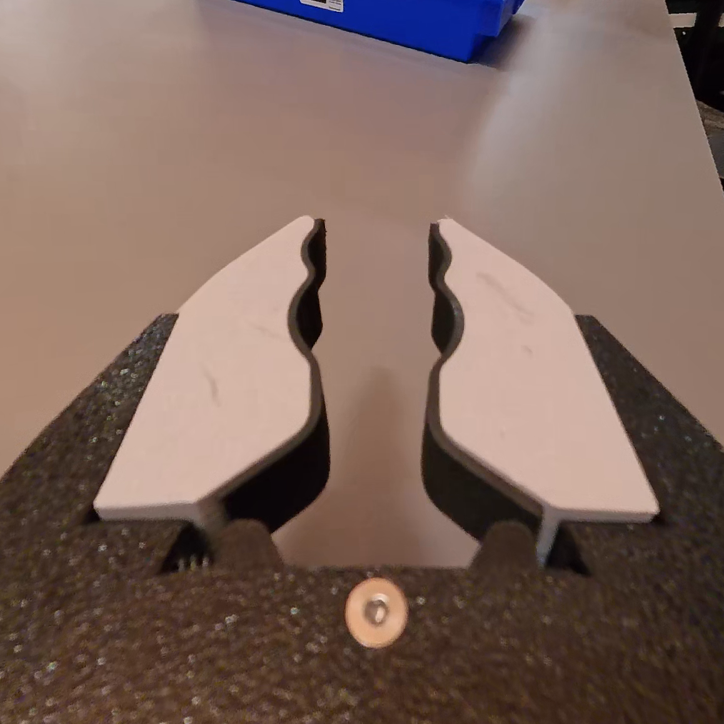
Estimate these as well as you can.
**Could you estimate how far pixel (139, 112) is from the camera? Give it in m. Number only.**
0.297

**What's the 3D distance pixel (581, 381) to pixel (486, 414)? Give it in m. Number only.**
0.017

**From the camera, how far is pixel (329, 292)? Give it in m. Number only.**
0.230

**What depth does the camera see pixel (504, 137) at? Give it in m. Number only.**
0.311

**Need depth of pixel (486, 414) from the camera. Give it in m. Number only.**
0.076

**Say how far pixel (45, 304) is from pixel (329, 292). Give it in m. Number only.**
0.119

